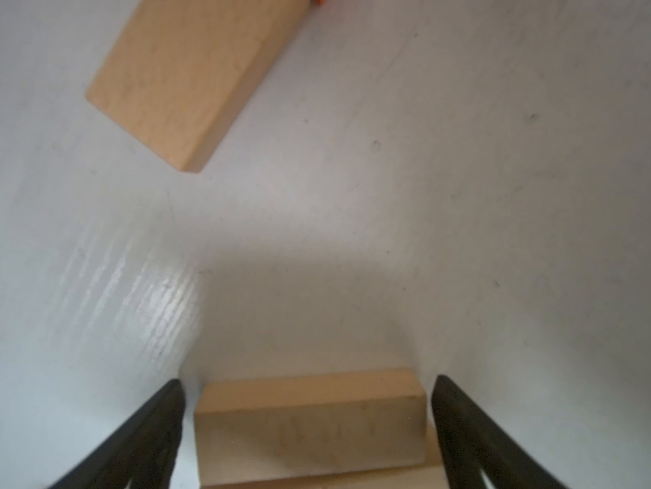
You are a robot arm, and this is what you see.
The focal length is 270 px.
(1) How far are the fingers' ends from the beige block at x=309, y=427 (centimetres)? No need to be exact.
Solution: The fingertips are 1 centimetre from the beige block at x=309, y=427.
